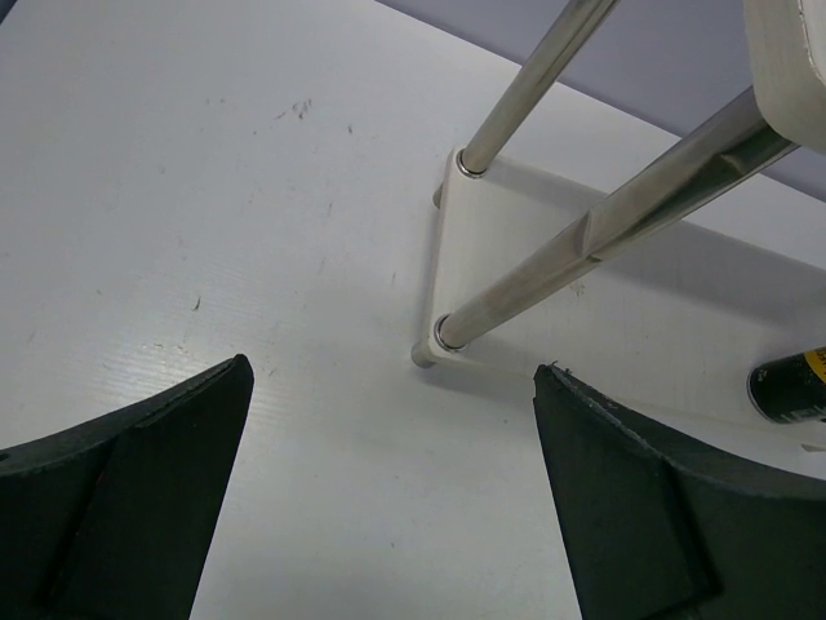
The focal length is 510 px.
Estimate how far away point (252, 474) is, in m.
0.37
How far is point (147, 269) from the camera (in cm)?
39.1
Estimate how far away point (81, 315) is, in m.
0.37
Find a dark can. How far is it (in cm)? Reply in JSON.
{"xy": [787, 388], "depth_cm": 43.1}
